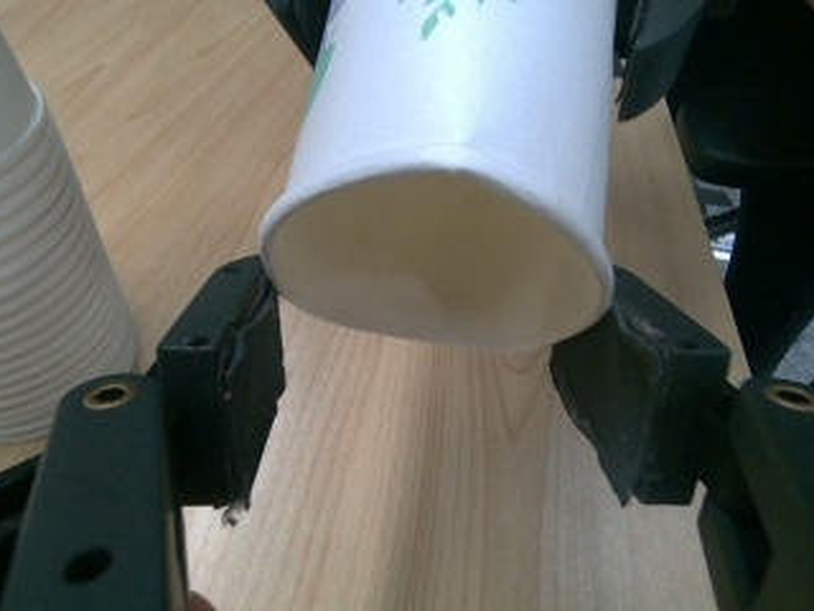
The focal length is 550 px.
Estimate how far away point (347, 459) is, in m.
0.19
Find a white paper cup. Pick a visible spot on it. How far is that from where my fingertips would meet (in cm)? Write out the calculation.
Where the fingertips would meet: pixel (433, 315), depth ≈ 11.2 cm
White paper cup: pixel (431, 230), depth ≈ 8.0 cm
Forward = object depth − fingertip depth = 8.0 − 11.2 = -3.2 cm
Right of the fingertips ≈ -0.3 cm
Down from the fingertips ≈ -1.3 cm
Total distance = √(forward² + right² + down²) = √((-3.2)² + (-0.3)² + (-1.3)²) = 3.5 cm
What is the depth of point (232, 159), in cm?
30.5
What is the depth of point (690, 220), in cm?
29.5
